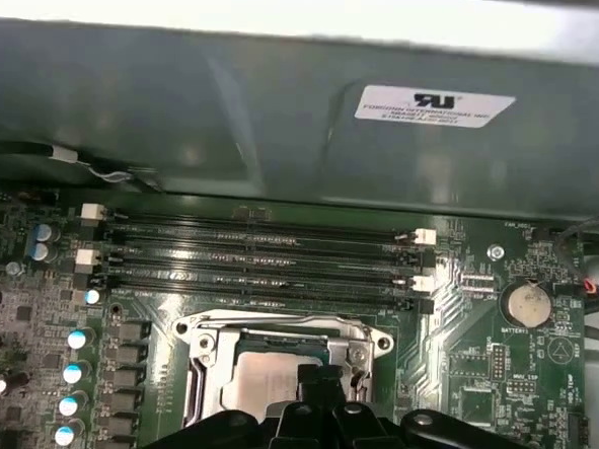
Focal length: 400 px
In this image, the depth of the round silver coin battery at <528, 303> is roughly 18.5 cm.
Of the cover at <204, 352> and the spot at pixel <553, 186>, the one farther from the camera is the cover at <204, 352>.
The cpu at <267, 376> and the cover at <204, 352> are 3.0 cm apart.
Of the cpu at <267, 376> and the spot at pixel <350, 135>, the one nearer the lens is the spot at pixel <350, 135>.
The vector from the spot at pixel <314, 408> to the round silver coin battery at <528, 303> has a length of 12.3 cm.
In the comparison between the spot at pixel <545, 169> and the spot at pixel <38, 21>, the closer to the camera is the spot at pixel <38, 21>.
The estimated depth of the spot at pixel <314, 408> from the camera is 11.8 cm.
Out of the spot at pixel <353, 176> and the spot at pixel <152, 401>, closest to the camera is the spot at pixel <353, 176>.
